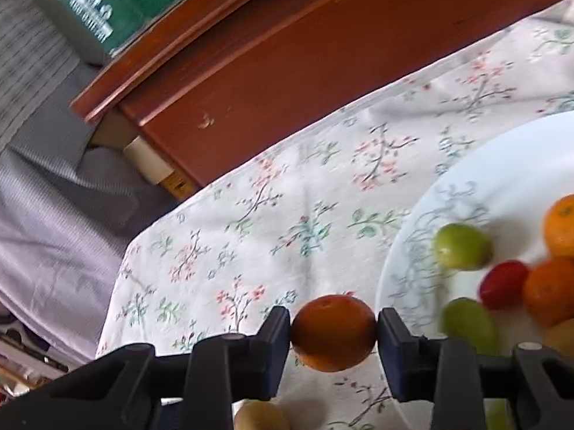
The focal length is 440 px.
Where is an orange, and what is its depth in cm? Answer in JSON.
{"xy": [335, 332], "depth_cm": 13.3}
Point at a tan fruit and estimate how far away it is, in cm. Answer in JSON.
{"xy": [260, 419], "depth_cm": 20.7}
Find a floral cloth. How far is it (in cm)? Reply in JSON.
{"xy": [279, 203], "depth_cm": 35.3}
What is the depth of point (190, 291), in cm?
35.4
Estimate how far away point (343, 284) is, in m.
0.264
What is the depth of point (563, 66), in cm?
25.9
